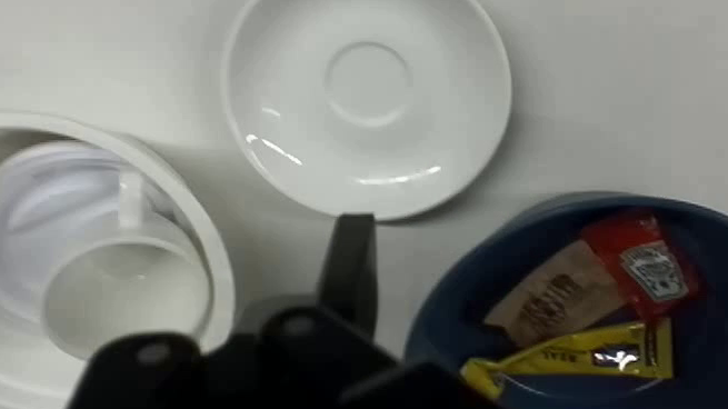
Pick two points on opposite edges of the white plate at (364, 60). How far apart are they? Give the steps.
Actual span ≈ 12.3 cm
Opposite edges: (224, 70), (510, 100)
Apparent span = sqrt((510 - 224)^2 + (100 - 70)^2) = 288 px
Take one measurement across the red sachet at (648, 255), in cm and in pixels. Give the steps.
Actual span ≈ 3.0 cm
Opposite edges: (616, 279), (668, 241)
Apparent span = sqrt((668 - 616)^2 + (279 - 241)^2) = 64 px
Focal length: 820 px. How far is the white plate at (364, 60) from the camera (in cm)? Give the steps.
Distance from the camera = focal length * actual span / apparent span = 820 * 12.3 / 288 = 35.0 cm
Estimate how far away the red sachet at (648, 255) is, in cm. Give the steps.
Distance from the camera = focal length * actual span / apparent span = 820 * 3.0 / 64 = 38.4 cm
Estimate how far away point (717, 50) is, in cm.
35.5
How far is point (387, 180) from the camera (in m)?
0.362
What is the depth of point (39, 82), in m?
0.366
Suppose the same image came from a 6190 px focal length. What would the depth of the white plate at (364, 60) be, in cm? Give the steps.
Distance from the camera = focal length * actual span / apparent span = 6190 * 12.3 / 288 = 264.4 cm
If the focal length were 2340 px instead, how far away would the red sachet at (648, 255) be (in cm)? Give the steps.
Distance from the camera = focal length * actual span / apparent span = 2340 * 3.0 / 64 = 109.7 cm
